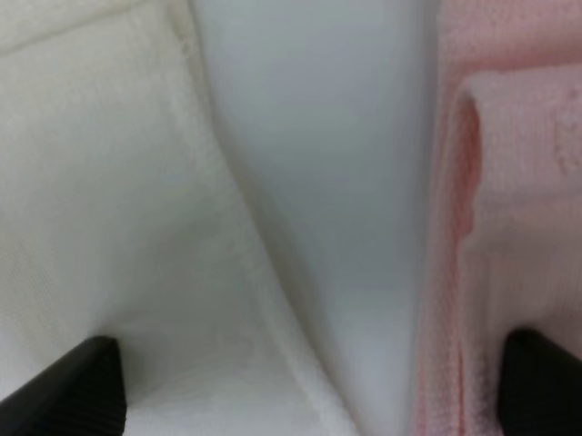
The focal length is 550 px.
- Assume the gripper stays where it is. Does the cloth seen at (130,242) need to move right to align with it? Format: JSON
- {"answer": true}
- right or left: where does the pink towel seen at (506,240) have to go to get to the cloth seen at (130,242)? Format: JSON
- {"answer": "left"}
- Which vertical image direction should the gripper follow to keep its distance from the pink towel seen at (506,240)? Format: JSON
- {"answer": "down"}
